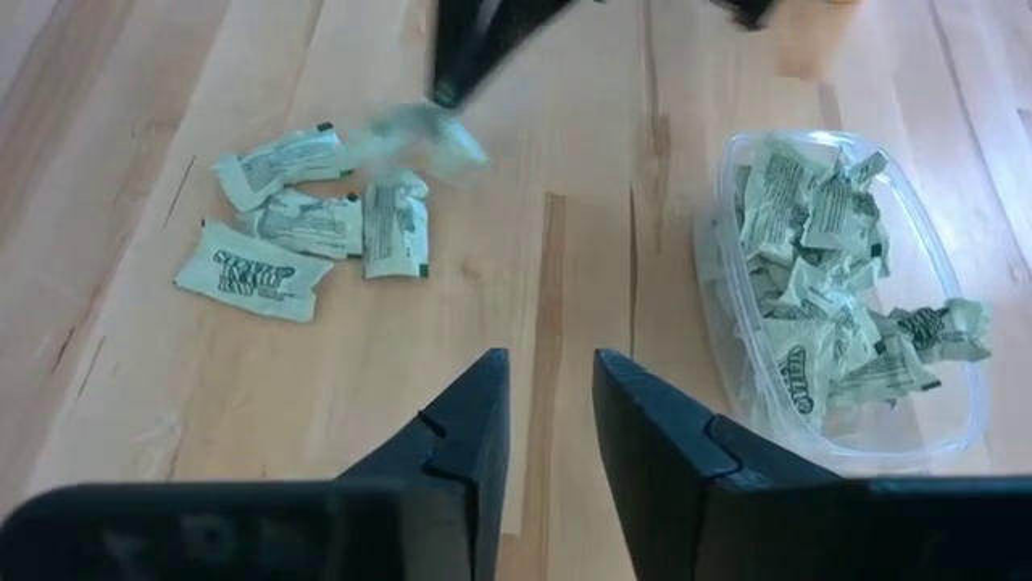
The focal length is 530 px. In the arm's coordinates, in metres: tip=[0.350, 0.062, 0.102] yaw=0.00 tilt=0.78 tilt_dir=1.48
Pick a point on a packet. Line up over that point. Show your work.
Packet: at (242, 271)
Where the gripper would land: (513, 447)
Offset right in the picture ≈ -0.113 m
Offset up in the picture ≈ 0.065 m
Picture right, in the arm's axes = (cos(yaw), sin(yaw)) = (cos(0.00), sin(0.00)) = (1.000, 0.000)
Picture up, in the arm's axes = (-sin(yaw), cos(yaw)) = (0.000, 1.000)
Move = offset right × picture right + offset up × picture up = -0.113 × (1.000, 0.000) + 0.065 × (0.000, 1.000) = (-0.113, 0.065) m
Target = tip + move = (0.350, 0.062) + (-0.113, 0.065) = (0.237, 0.127) m
Length of the move = √((-0.113)² + 0.065²) = 0.130 m
Lined up to begin with (within 0.02 m)? 0.130 ≥ 0.02, so no
